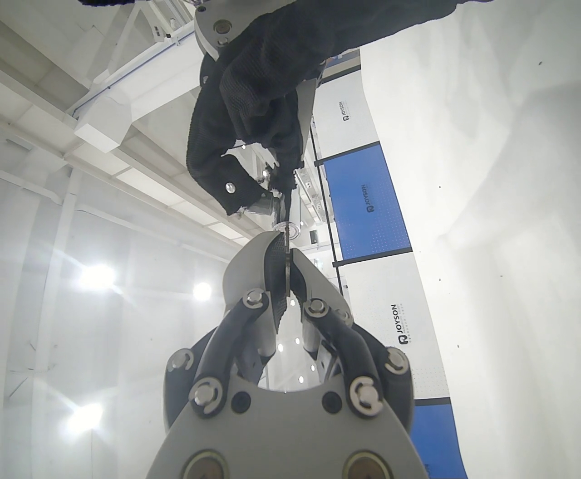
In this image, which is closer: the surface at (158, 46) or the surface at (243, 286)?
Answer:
the surface at (243, 286)
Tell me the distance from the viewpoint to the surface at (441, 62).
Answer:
0.21 metres
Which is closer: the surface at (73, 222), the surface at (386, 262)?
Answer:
the surface at (386, 262)
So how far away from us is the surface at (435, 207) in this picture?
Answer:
0.32 metres
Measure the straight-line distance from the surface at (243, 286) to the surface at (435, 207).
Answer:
0.33 metres
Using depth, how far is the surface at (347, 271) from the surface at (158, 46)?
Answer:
4.68 metres
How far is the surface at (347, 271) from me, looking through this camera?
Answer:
2.58 metres
